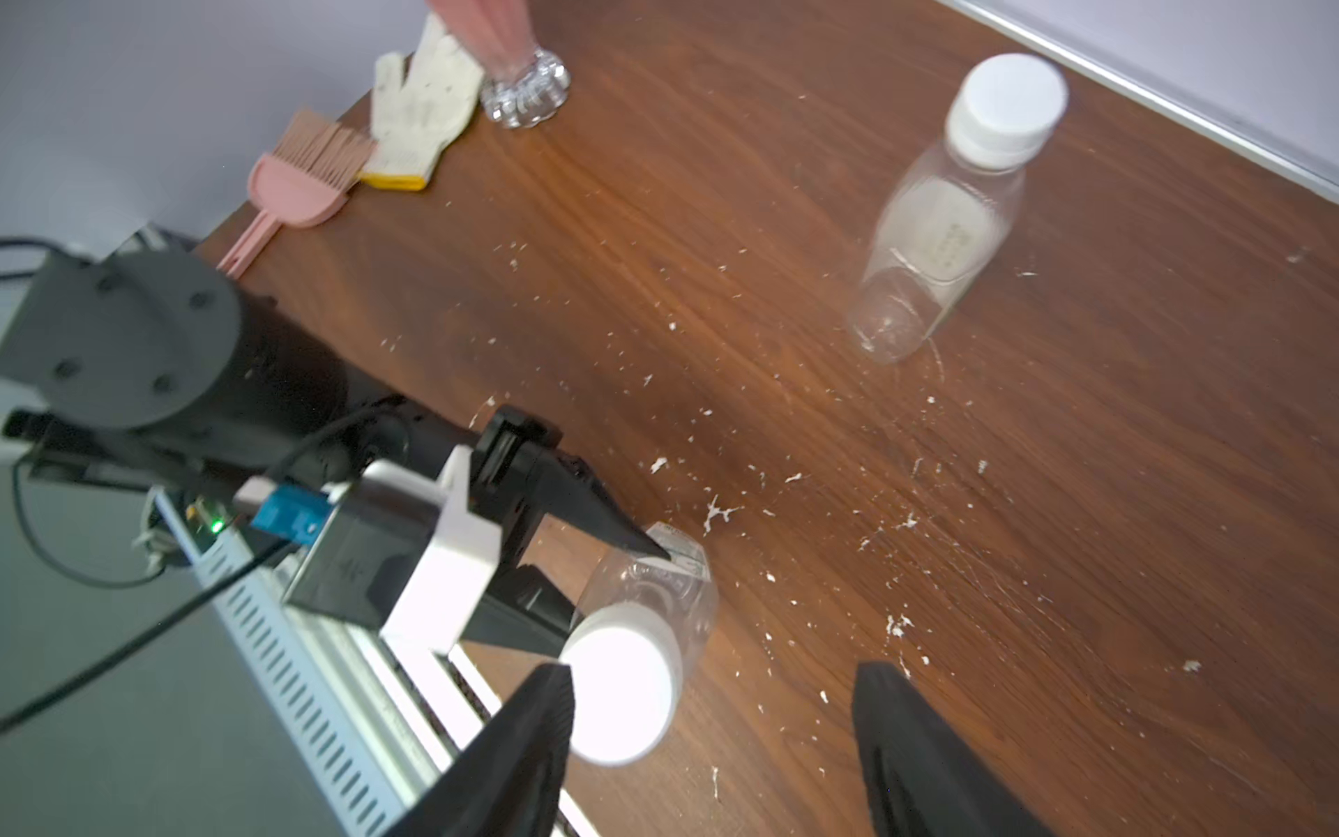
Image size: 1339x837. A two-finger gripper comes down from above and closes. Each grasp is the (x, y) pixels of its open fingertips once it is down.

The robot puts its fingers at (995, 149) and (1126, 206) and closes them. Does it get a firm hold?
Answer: No

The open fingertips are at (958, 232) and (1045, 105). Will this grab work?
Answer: Yes

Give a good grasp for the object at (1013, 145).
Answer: [[916, 135], [1036, 195]]

